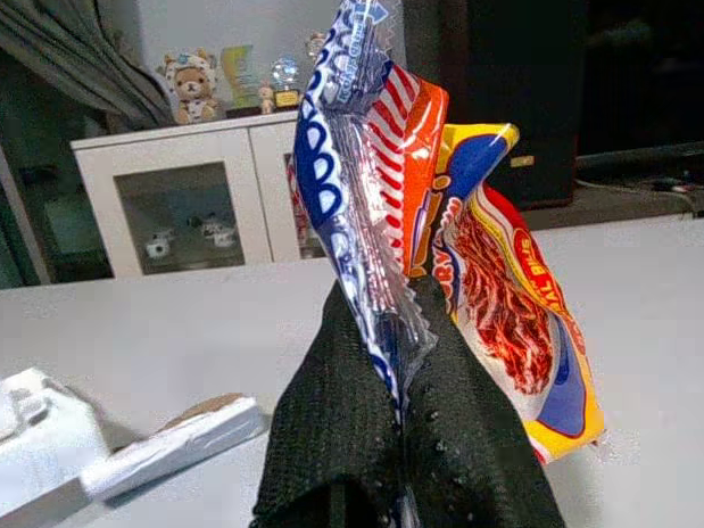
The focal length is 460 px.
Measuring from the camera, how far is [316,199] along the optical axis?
0.282 ft

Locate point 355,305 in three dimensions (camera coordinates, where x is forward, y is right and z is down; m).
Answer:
(0.072, 0.001, 0.006)

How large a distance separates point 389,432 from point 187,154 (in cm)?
101.2

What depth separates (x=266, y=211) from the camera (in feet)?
3.34

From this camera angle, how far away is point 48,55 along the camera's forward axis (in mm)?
1188

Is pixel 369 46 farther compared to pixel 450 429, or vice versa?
pixel 369 46

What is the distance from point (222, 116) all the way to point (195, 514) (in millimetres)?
1147

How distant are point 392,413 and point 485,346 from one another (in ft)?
0.26

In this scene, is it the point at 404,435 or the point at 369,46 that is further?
the point at 369,46

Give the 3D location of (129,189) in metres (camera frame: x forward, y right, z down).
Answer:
(1.014, -0.496, -0.166)

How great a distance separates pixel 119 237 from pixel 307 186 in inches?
42.06

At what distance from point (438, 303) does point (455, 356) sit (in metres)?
0.01

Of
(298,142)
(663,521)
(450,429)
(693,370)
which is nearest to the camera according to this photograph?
(450,429)

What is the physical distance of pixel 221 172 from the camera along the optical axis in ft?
3.28

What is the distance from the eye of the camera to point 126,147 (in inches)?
37.99

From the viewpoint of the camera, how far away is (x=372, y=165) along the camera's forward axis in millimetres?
98

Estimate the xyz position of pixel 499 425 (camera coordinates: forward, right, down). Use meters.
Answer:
(0.063, 0.020, 0.022)

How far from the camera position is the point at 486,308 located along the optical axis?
14.1cm

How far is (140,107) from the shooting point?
1.26m

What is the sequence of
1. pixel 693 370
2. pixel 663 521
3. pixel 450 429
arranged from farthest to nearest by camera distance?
pixel 693 370
pixel 663 521
pixel 450 429

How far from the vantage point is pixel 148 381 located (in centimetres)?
36.4

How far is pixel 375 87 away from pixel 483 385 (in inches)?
2.76

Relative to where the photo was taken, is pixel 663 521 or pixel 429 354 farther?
pixel 663 521
